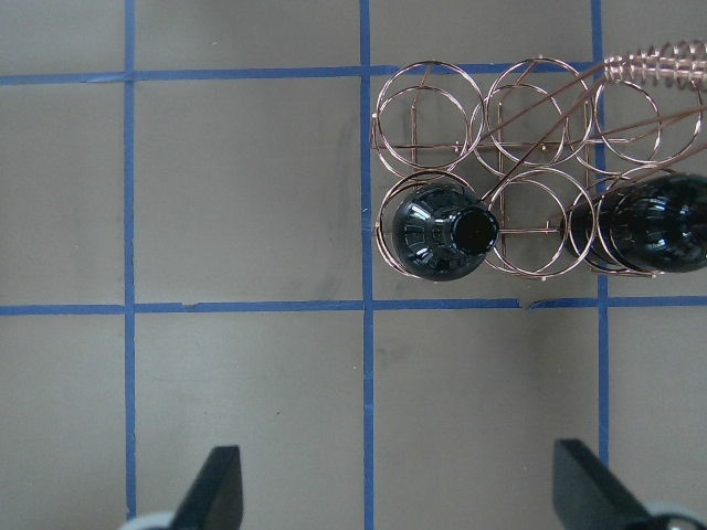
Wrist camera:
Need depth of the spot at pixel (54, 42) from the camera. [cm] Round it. 52 cm
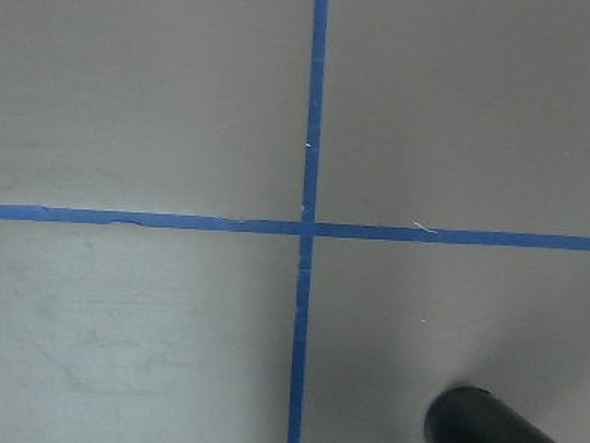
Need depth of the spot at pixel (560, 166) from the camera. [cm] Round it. 52 cm
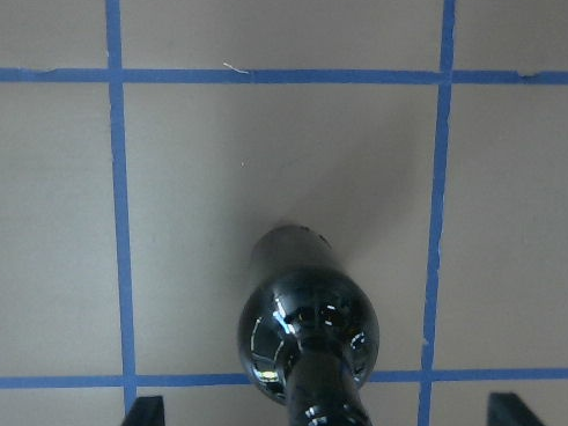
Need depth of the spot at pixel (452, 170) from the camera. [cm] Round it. 41 cm
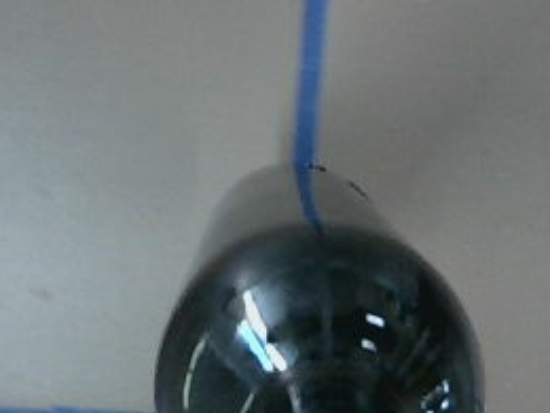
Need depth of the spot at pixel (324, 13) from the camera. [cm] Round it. 41 cm
